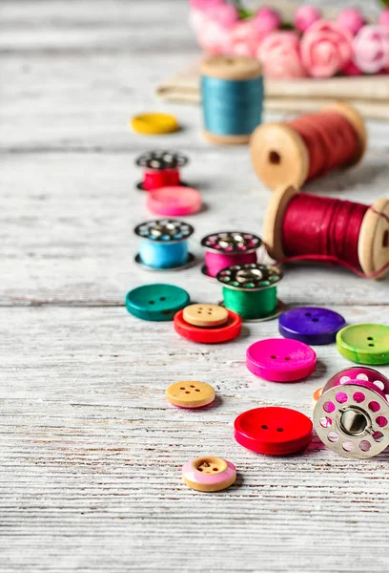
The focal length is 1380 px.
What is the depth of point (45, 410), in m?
0.399
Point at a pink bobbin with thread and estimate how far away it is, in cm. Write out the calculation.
Location: (229, 250)
Edge pixels: (204, 258), (260, 240)
Size in pixels = √((260 − 204)² + (258 − 240)²) = 59 px
Physical size ≈ 2.0 cm
Depth = focal length × physical size ÷ size in pixels = 1380 × 2.0 ÷ 59 = 46.8 cm
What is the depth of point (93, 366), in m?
0.420
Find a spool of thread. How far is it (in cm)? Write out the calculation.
Location: (308, 146)
Edge pixels: (253, 164), (364, 127)
Size in pixels = √((364 − 253)² + (164 − 127)²) = 117 px
Physical size ≈ 4.5 cm
Depth = focal length × physical size ÷ size in pixels = 1380 × 4.5 ÷ 117 = 53.1 cm
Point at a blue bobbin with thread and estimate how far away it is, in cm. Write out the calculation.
Location: (231, 98)
Edge pixels: (229, 143), (233, 55)
Size in pixels = √((233 − 229)² + (143 − 55)²) = 88 px
Physical size ≈ 3.7 cm
Depth = focal length × physical size ÷ size in pixels = 1380 × 3.7 ÷ 88 = 58.0 cm
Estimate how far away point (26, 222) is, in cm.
52.2
